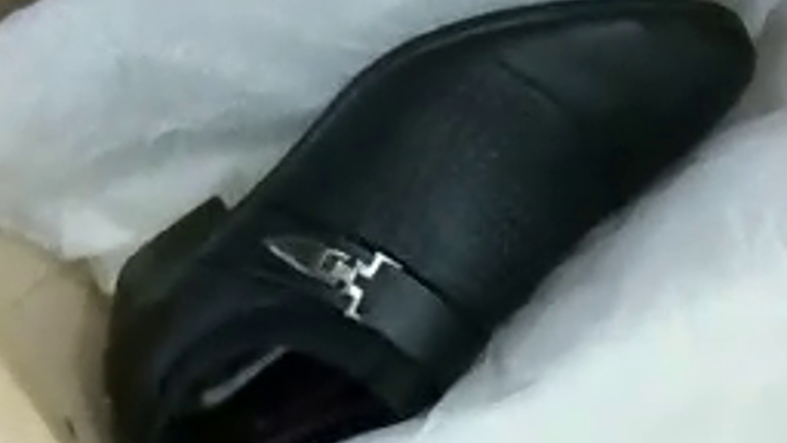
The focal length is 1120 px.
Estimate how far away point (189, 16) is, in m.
0.356
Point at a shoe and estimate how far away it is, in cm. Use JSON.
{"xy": [290, 321], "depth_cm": 37.2}
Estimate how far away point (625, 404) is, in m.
0.359
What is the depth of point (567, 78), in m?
0.374
